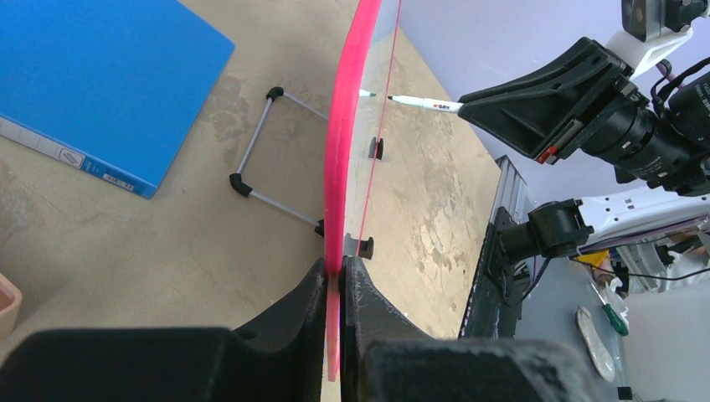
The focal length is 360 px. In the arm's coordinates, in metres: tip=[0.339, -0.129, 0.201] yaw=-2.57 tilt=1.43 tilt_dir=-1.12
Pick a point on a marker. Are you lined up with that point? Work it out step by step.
Marker: pixel (447, 106)
Where the gripper would land if lowered vertically: (192, 337)
Error right in the picture ~ 0.130 m
Error up in the picture ~ 0.198 m
Picture right, in the arm's axes = (cos(yaw), sin(yaw)) = (cos(-2.57), sin(-2.57)) = (-0.841, -0.541)
Picture up, in the arm's axes = (-sin(yaw), cos(yaw)) = (0.541, -0.841)
Move = error right * picture right + error up * picture up = 0.130 * (-0.841, -0.541) + 0.198 * (0.541, -0.841) = (-0.002, -0.237) m
New position = tip + move = (0.339, -0.129) + (-0.002, -0.237) = (0.337, -0.366) m
Distance to move = sqrt((-0.002)**2 + (-0.237)**2) = 0.237 m
Lined up (within 0.02 m)? 0.237 >= 0.02, so no
